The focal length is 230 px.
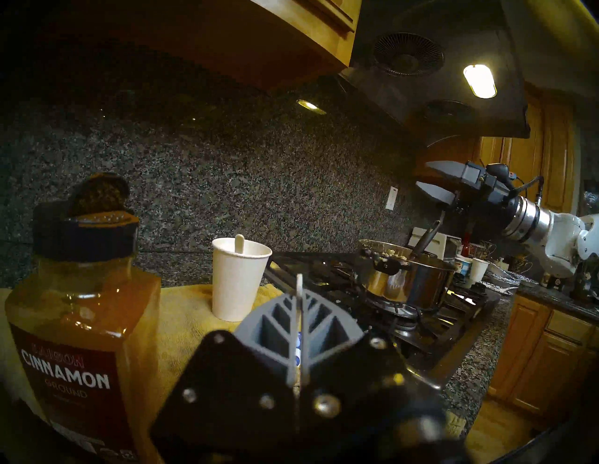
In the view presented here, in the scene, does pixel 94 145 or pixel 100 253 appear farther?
pixel 94 145

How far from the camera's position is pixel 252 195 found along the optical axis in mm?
643

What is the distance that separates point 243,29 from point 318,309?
0.445 m

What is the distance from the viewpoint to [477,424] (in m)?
0.993

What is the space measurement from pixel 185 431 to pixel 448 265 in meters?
0.512

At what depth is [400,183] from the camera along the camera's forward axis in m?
1.128

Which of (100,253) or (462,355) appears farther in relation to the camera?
(462,355)

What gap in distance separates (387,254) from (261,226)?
1.394ft

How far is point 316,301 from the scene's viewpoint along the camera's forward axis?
0.367 feet

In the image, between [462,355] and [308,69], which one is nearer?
[462,355]

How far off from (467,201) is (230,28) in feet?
1.651

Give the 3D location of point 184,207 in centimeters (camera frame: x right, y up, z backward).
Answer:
(-27.9, 6.1, -53.9)

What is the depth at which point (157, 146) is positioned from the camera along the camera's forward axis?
46.7 centimetres

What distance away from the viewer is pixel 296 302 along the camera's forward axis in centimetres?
11.3

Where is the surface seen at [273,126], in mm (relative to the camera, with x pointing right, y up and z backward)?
(-71, 302, -628)

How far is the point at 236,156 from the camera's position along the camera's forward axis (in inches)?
23.08

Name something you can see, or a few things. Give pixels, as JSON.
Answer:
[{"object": "cinnamon", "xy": [70, 368]}]

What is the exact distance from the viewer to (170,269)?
0.452 m
